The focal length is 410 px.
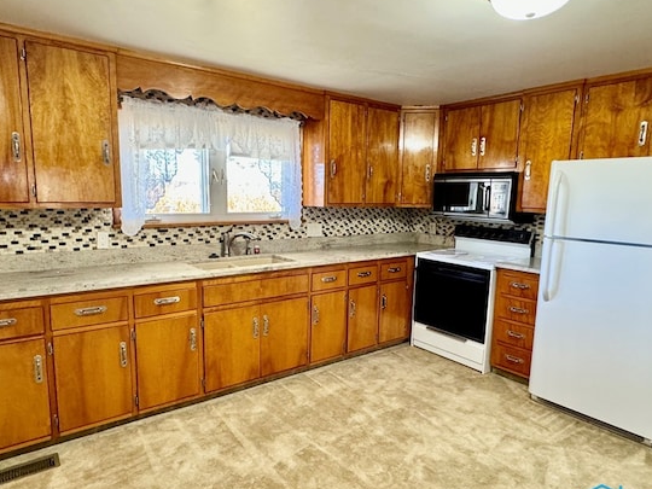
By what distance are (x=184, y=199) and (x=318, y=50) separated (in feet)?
4.85

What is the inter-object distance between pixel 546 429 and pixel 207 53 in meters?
3.08

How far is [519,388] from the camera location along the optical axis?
3.08 m

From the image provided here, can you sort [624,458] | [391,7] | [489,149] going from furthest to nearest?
[489,149], [624,458], [391,7]

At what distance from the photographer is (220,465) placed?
2095 mm

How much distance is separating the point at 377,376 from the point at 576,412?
4.38ft

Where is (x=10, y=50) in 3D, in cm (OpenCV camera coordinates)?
(-164, -101, 213)

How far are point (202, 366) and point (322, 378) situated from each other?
3.11 feet

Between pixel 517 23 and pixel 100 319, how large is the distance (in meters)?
2.67

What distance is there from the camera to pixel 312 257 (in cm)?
335

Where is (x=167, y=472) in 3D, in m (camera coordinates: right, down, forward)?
(-0.80, 1.15, 2.03)

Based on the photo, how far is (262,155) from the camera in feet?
11.0

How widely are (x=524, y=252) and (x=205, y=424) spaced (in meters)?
2.84

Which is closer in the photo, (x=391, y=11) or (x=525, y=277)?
(x=391, y=11)

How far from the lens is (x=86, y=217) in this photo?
2680 mm

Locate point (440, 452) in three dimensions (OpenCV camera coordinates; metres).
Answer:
(0.63, 1.14, 2.26)

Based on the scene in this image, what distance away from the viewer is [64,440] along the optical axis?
225 cm

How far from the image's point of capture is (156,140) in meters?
2.86

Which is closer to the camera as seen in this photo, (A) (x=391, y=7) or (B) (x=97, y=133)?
(A) (x=391, y=7)

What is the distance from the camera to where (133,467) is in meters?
2.06

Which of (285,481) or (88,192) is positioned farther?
(88,192)

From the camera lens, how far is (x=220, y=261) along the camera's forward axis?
3133 mm

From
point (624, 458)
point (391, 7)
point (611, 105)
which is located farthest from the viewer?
point (611, 105)
